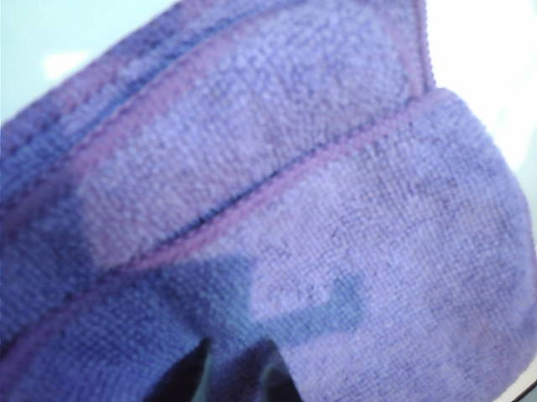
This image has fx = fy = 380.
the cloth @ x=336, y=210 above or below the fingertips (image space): Above
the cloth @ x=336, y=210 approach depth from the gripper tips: 3 cm
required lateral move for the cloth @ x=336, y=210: Right
